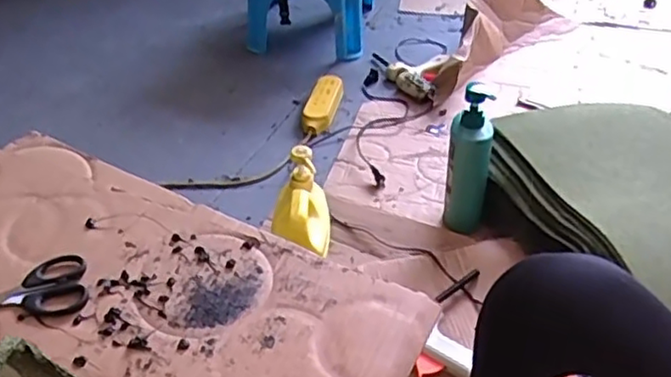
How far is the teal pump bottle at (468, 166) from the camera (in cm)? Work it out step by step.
Edges: (476, 81), (462, 233)
Real size ≈ 24.6 cm
Apparent size = sqrt((476 - 462)^2 + (233 - 81)^2) = 153 px
Focal length ≈ 680 px
Depth = focal length * real size / apparent size = 680 * 24.6 / 153 = 109.3 cm
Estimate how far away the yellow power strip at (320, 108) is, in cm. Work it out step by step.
Edges: (336, 75), (311, 134)
Real size ≈ 13.6 cm
Apparent size = sqrt((336 - 311)^2 + (134 - 75)^2) = 64 px
Depth = focal length * real size / apparent size = 680 * 13.6 / 64 = 144.5 cm
